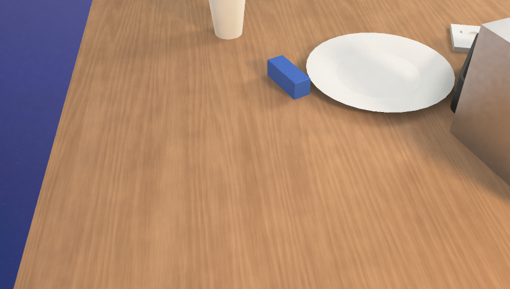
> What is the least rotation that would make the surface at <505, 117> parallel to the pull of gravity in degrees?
around 0 deg
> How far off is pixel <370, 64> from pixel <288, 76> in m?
around 0.18 m
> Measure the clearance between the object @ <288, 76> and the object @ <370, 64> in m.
around 0.01 m
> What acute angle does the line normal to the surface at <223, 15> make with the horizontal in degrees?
around 7 deg
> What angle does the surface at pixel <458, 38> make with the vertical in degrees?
around 90 deg
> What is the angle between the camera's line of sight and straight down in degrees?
around 49 deg
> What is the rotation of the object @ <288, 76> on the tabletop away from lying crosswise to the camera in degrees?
around 60 deg
